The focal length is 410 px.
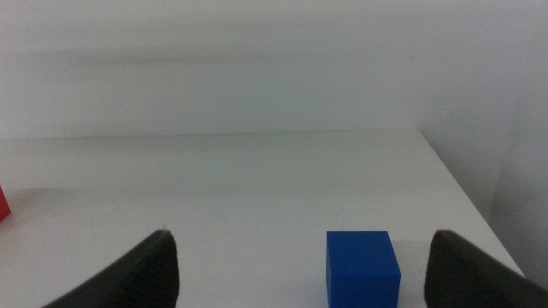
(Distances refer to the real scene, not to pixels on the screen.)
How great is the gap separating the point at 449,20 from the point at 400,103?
5.20 inches

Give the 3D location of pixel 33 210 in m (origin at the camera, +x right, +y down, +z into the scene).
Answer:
(-0.278, 0.065, 0.475)

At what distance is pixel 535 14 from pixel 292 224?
454mm

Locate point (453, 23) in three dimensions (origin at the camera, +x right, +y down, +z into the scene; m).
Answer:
(0.249, -0.182, 0.573)

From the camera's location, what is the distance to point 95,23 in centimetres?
57.6

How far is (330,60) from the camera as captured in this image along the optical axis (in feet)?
1.96

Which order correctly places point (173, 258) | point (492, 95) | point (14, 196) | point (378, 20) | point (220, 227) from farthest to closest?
1. point (492, 95)
2. point (378, 20)
3. point (14, 196)
4. point (220, 227)
5. point (173, 258)

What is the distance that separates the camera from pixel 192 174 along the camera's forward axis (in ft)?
1.77

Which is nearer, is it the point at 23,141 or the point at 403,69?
the point at 403,69

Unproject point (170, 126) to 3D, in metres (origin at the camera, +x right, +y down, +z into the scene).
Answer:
(-0.164, -0.044, 0.647)

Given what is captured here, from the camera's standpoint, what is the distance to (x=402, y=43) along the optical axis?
586 mm

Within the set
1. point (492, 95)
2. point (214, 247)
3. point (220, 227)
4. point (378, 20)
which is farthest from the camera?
point (492, 95)

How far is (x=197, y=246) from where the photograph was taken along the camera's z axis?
1.336 feet

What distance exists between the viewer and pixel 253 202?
0.48 m

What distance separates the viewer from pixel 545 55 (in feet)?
1.82

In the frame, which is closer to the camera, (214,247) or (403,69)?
(214,247)

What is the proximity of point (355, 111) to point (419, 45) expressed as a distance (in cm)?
13.0

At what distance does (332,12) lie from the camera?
0.57m

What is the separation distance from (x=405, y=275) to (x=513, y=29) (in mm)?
415

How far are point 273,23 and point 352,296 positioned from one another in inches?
15.72

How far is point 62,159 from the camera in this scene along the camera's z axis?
0.59 metres

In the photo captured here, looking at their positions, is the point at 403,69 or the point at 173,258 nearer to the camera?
the point at 173,258

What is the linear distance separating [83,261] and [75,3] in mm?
365
